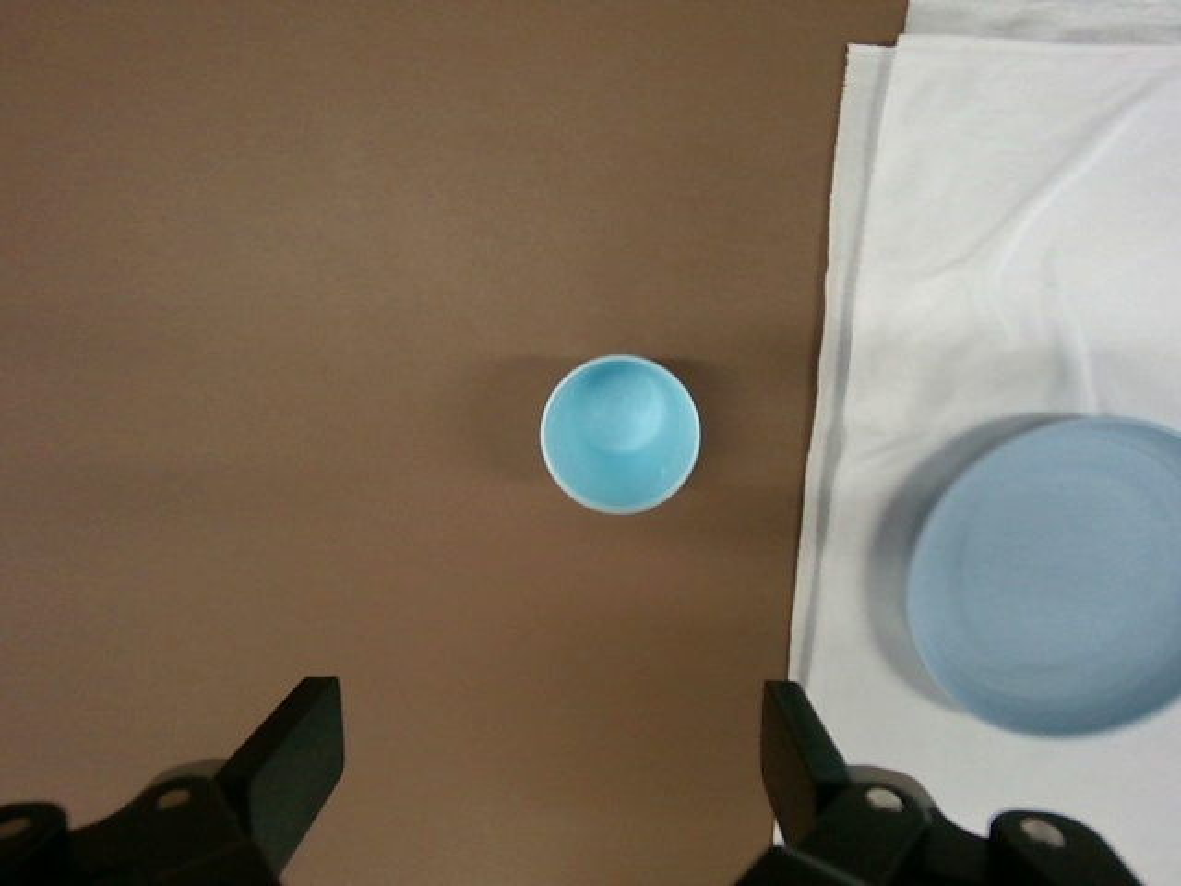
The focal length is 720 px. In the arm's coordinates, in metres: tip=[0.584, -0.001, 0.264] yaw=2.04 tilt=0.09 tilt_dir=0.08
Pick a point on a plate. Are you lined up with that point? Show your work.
Plate: pixel (1043, 586)
Where the gripper would land: (589, 511)
Offset right in the image ≈ 0.270 m
Offset up in the image ≈ -0.069 m
Image right, in the arm's axes = (cos(yaw), sin(yaw)) = (cos(2.04), sin(2.04)) = (-0.452, 0.892)
Image up, in the arm's axes = (-sin(yaw), cos(yaw)) = (-0.892, -0.452)
Move = offset right * image right + offset up * image up = 0.270 * (-0.452, 0.892) + (-0.069) * (-0.892, -0.452) = (-0.060, 0.272) m
Target = tip + move = (0.584, -0.001) + (-0.060, 0.272) = (0.524, 0.271) m
Length of the move = sqrt((-0.060)^2 + 0.272^2) = 0.279 m
Lined up (within 0.02 m)? 0.279 >= 0.02, so no
